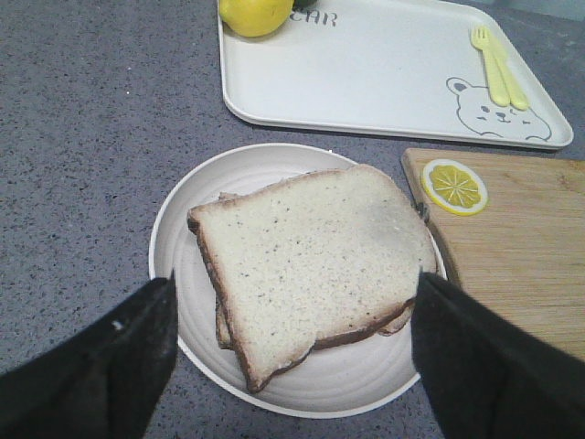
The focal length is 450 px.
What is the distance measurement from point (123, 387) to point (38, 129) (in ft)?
1.036

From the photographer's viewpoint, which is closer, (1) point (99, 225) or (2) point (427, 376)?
(2) point (427, 376)

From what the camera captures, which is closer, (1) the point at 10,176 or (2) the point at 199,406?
(2) the point at 199,406

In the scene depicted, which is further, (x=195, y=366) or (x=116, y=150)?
(x=116, y=150)

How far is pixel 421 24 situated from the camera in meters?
0.586

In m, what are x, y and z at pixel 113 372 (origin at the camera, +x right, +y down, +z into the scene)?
(-0.031, 0.029, 0.077)

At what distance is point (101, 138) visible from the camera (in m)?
0.348

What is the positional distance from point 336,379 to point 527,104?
0.407 metres

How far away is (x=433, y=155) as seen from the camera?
40.6 cm

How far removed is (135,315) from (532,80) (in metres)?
0.584

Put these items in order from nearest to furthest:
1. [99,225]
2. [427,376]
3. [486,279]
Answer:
[427,376], [99,225], [486,279]

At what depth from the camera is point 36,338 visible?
0.250 m

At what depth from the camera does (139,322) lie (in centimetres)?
8.6

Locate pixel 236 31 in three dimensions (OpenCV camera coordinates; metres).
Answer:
(-0.059, -0.172, 0.463)

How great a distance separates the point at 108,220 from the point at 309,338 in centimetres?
15.9

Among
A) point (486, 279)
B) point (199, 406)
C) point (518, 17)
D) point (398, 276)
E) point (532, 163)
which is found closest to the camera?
point (199, 406)

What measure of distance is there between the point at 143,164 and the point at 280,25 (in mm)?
228

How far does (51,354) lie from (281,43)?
1.488 ft

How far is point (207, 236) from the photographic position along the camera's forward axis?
267 mm

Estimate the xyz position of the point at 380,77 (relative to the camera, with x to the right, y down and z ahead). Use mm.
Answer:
(96, -133, 492)

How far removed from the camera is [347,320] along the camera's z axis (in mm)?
256

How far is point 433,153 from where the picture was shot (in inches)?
16.10

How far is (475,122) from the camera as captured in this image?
480 millimetres
